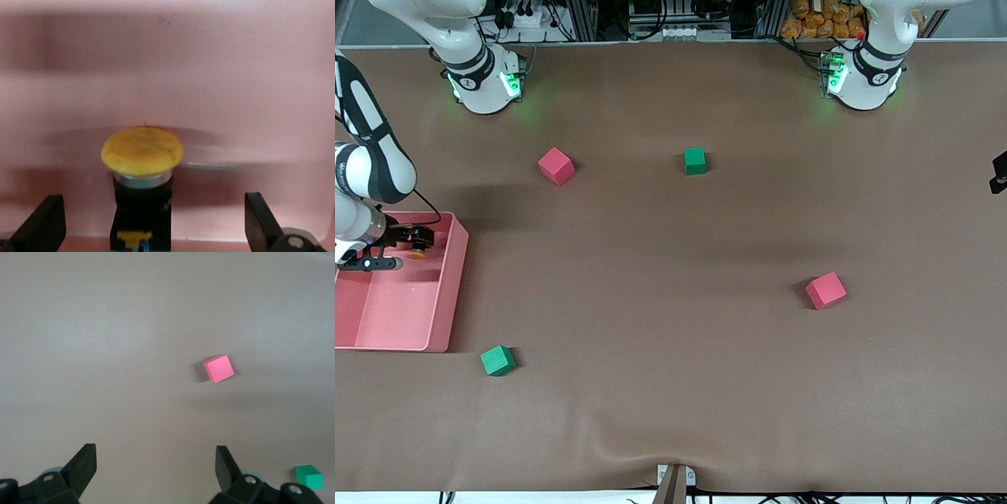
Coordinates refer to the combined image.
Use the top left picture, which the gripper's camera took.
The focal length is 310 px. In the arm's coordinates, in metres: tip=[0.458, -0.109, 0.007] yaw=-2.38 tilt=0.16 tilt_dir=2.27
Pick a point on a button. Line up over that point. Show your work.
Button: pixel (141, 204)
Spot straight below the gripper: (155, 202)
Gap right in the picture ≈ -0.004 m
Gap up in the picture ≈ 0.013 m
Picture right, in the arm's axes = (cos(yaw), sin(yaw)) = (cos(-2.38), sin(-2.38)) = (-0.724, -0.690)
Picture up, in the arm's axes = (-sin(yaw), cos(yaw)) = (0.690, -0.724)
Move = gap right × picture right + gap up × picture up = -0.004 × (-0.724, -0.690) + 0.013 × (0.690, -0.724) = (0.012, -0.007) m
New position = tip + move = (0.458, -0.109) + (0.012, -0.007) = (0.470, -0.116) m
Distance to move = √(0.012² + (-0.007)²) = 0.014 m
Lined up before the move (within 0.02 m)? 0.014 < 0.02, so yes
